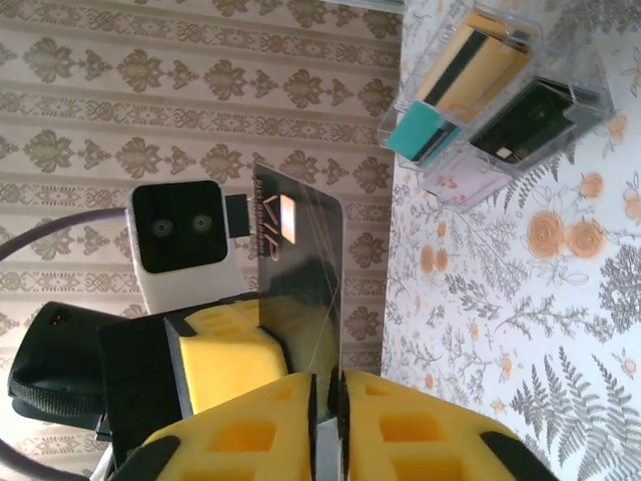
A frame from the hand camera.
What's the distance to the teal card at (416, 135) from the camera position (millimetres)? I'd estimate 404 millimetres.
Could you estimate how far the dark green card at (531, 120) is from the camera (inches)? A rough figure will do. The camera is 12 inches from the dark green card at (531, 120).
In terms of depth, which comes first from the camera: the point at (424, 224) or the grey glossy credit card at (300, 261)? The grey glossy credit card at (300, 261) is closest.
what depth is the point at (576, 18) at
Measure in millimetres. 302 millimetres, roughly.
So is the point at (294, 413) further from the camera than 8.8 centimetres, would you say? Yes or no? no
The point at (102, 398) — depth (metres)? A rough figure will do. 0.22 metres from the camera.
